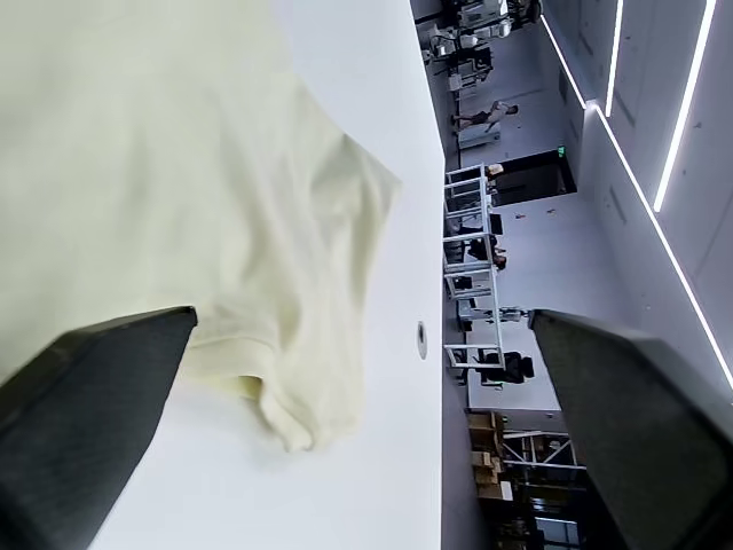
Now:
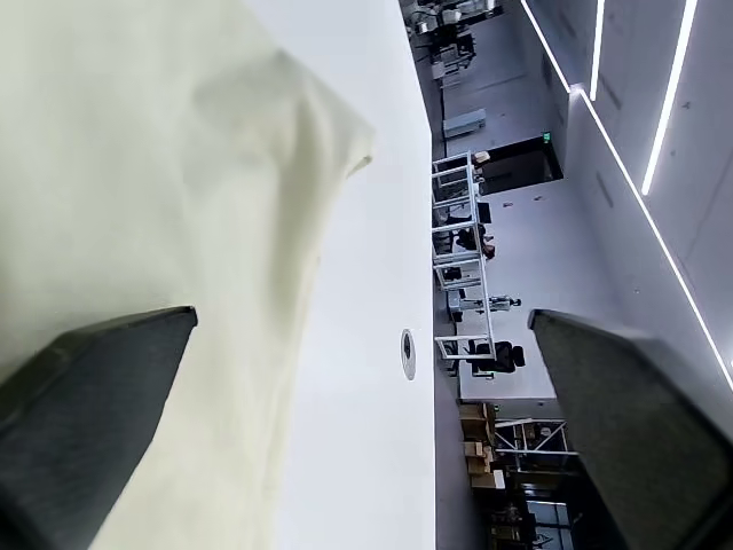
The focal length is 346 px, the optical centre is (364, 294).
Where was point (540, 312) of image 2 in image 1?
on the gripper
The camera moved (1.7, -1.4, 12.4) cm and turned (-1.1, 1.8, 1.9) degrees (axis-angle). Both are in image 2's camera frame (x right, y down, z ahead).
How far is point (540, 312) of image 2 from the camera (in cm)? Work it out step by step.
Match in image 1: it moves with the camera, so can't triangulate
Depth by eye ≈ 9.4 cm
